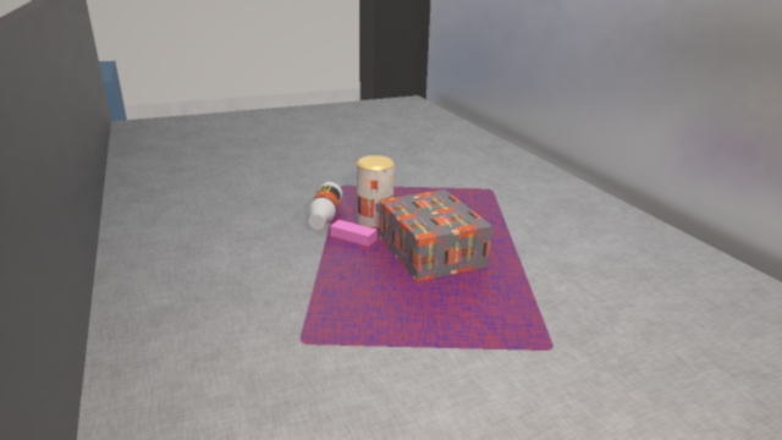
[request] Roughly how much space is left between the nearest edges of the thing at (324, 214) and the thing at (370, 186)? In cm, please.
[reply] 4.0
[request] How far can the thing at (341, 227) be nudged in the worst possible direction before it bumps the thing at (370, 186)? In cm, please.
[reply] 2.3
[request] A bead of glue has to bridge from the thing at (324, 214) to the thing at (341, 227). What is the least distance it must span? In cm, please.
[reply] 1.0
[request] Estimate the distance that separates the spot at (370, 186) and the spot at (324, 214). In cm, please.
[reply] 9.8
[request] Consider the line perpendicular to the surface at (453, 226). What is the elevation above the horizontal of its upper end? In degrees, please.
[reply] 88
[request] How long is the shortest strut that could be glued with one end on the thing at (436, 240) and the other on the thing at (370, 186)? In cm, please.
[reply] 2.6
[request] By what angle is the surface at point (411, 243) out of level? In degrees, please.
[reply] 90
